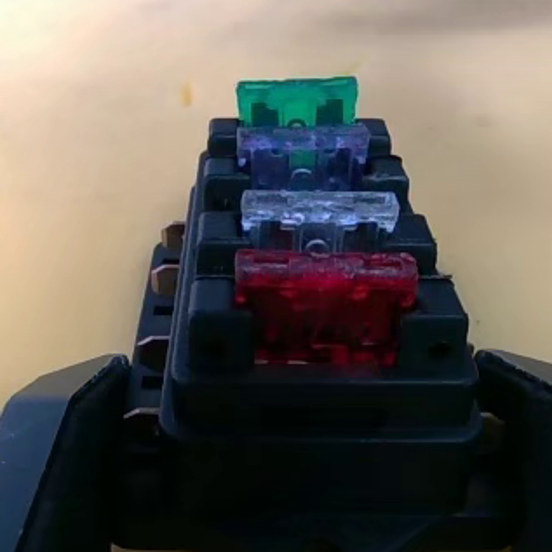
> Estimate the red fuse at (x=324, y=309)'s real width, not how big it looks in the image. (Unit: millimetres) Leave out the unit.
12
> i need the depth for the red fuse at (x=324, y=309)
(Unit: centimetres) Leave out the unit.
7.6
